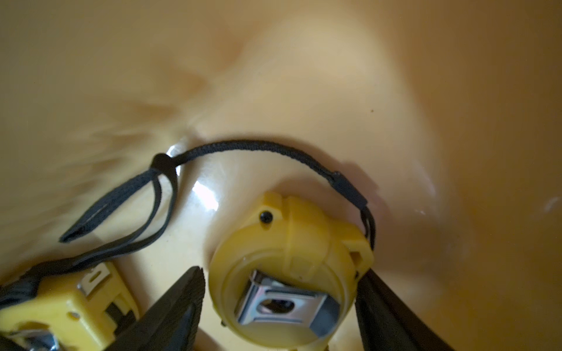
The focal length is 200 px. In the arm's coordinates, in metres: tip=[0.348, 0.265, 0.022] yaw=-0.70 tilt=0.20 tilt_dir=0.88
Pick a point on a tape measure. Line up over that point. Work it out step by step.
Tape measure: at (291, 237)
Going straight down, the gripper lands at: (278, 281)
Gap right in the image ≈ 0.004 m
Gap up in the image ≈ 0.034 m
Image right, in the arm's axes = (cos(yaw), sin(yaw)) = (cos(-0.70), sin(-0.70)) = (0.765, -0.644)
Image up, in the arm's axes = (-sin(yaw), cos(yaw)) = (0.644, 0.765)
Move = gap right × image right + gap up × image up = 0.004 × (0.765, -0.644) + 0.034 × (0.644, 0.765) = (0.025, 0.023) m
Goal = tip + move = (0.348, 0.265) + (0.025, 0.023) = (0.373, 0.288) m
Distance to move = √(0.025² + 0.023²) = 0.034 m
Lined up to begin with (within 0.02 m)? 0.034 ≥ 0.02, so no
